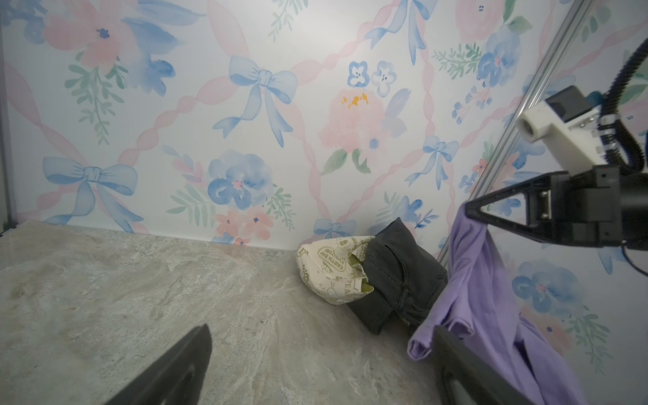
Prompt: Where in the image do you see a cream printed cloth, and how far from the camera (in centimetres)? It may not be in the frame, in which case answer skip.
Response: (329, 270), 51 cm

Prompt: What distance separates the spot at (358, 301) from the camera? Round it.
Response: Around 47 cm

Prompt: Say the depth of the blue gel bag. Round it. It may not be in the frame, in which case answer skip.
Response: skip

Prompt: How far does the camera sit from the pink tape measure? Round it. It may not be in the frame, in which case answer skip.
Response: skip

